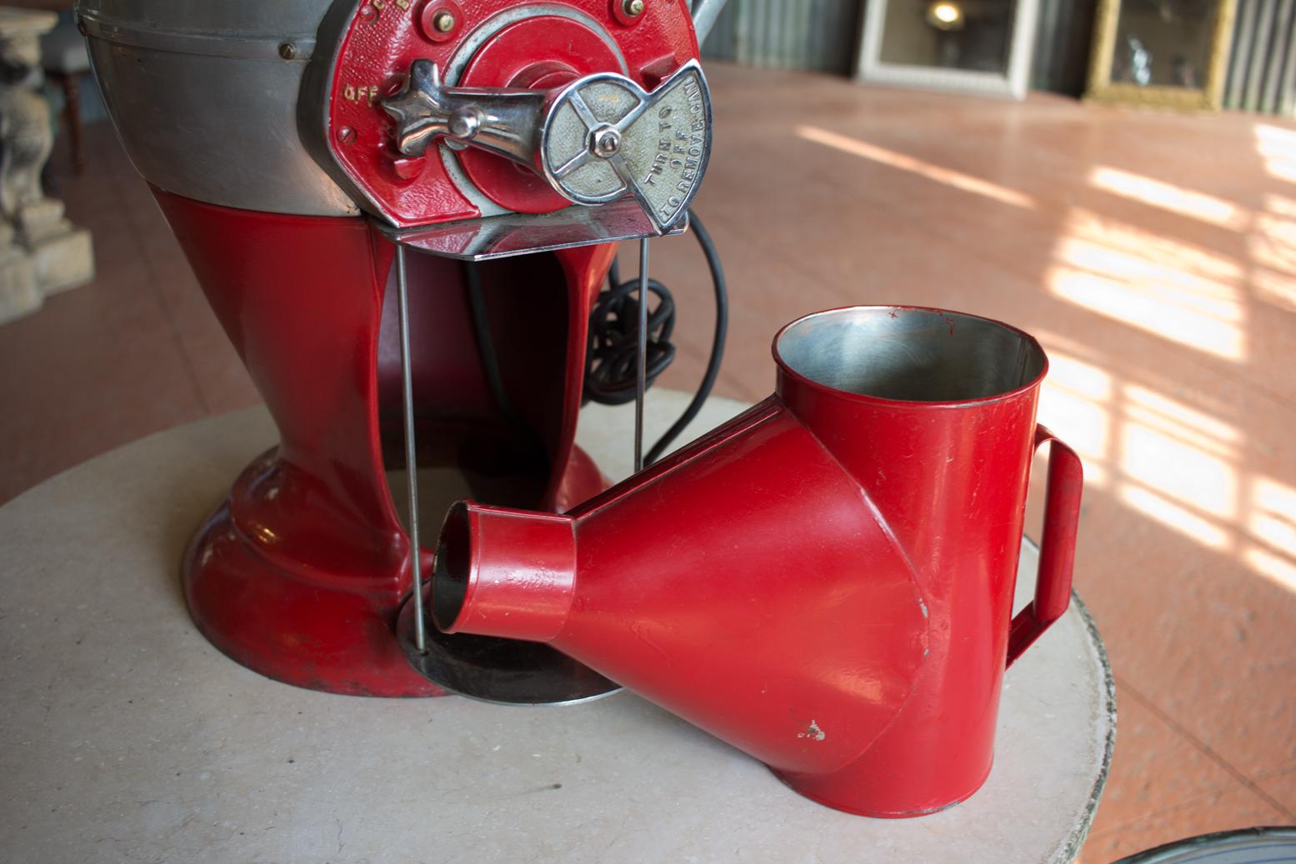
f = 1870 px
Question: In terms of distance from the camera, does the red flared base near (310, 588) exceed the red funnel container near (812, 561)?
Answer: Yes.

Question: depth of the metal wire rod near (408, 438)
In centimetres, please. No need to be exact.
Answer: Close to 88 centimetres.

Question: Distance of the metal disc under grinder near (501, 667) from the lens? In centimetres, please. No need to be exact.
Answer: That's 93 centimetres.

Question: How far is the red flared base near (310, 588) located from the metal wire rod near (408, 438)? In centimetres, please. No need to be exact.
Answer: Roughly 14 centimetres in a straight line.

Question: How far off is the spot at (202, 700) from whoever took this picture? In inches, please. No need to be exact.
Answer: The camera is 37 inches from the spot at (202, 700).

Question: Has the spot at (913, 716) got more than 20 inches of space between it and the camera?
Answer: Yes.

